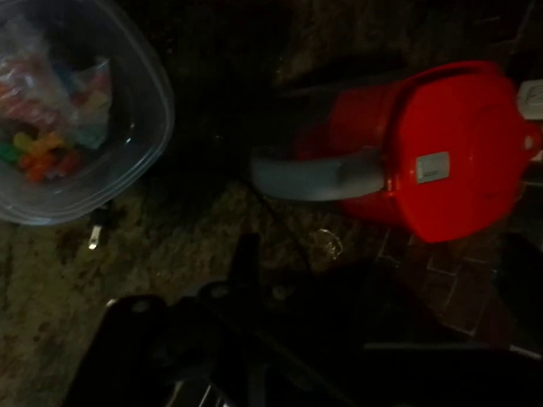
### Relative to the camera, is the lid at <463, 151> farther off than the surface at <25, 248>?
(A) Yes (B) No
B

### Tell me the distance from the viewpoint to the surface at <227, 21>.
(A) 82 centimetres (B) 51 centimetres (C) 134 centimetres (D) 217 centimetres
B

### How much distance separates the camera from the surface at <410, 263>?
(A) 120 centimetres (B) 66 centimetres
B

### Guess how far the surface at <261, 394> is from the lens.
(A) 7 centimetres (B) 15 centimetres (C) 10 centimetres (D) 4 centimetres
C

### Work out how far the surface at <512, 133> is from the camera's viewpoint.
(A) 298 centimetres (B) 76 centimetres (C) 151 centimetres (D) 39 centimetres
D

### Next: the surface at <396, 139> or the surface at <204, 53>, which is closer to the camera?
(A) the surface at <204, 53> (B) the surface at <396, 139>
B

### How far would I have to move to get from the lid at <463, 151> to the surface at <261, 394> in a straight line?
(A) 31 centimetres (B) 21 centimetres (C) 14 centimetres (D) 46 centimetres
A

